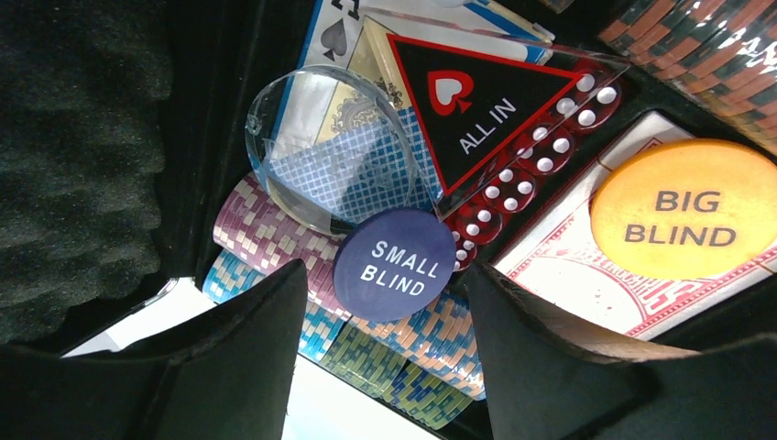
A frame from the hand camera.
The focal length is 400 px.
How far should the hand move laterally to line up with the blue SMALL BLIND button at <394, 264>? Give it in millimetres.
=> 3 millimeters right
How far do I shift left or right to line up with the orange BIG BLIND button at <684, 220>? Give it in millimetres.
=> 89 millimeters right
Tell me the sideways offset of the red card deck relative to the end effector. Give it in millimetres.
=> 67 millimeters right
